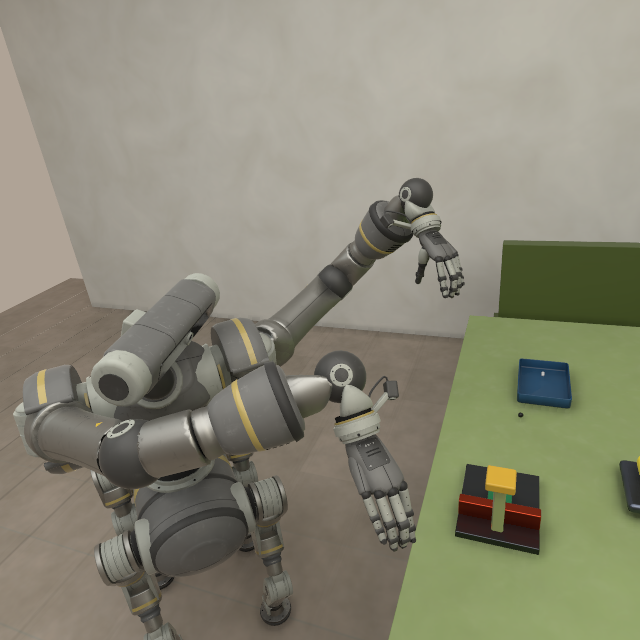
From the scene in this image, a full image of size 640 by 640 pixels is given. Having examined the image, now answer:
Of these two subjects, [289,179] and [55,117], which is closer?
[289,179]

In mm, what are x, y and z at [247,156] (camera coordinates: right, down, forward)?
(-427, -963, 2984)

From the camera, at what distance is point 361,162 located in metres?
2.76

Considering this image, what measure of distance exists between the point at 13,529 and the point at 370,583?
143.2 centimetres

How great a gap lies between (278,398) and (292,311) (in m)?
0.51

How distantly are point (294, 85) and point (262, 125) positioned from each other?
292 mm

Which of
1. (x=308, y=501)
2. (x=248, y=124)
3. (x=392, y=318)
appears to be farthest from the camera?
(x=392, y=318)

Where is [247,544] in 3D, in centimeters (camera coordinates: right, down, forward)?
(-26.0, 80.4, 181.4)

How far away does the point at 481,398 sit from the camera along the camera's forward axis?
1.27 metres

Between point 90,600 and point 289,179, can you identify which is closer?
point 90,600

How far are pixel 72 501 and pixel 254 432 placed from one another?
1860 millimetres

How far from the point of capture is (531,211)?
2.56 metres

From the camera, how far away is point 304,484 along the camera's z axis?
2.08 metres

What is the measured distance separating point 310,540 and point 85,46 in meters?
3.04

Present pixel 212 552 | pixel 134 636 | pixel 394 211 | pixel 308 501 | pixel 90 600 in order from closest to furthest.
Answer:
pixel 394 211 → pixel 212 552 → pixel 134 636 → pixel 90 600 → pixel 308 501

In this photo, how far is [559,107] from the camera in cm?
232.3

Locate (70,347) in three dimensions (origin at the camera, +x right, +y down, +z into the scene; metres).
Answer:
(-1.689, 0.186, 3.430)

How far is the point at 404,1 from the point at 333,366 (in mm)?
2306

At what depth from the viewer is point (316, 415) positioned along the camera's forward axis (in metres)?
2.49

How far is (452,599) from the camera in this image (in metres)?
0.81

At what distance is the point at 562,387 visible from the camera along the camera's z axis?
127.2 centimetres

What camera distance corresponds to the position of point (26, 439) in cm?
86.8

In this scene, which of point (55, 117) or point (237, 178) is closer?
point (237, 178)
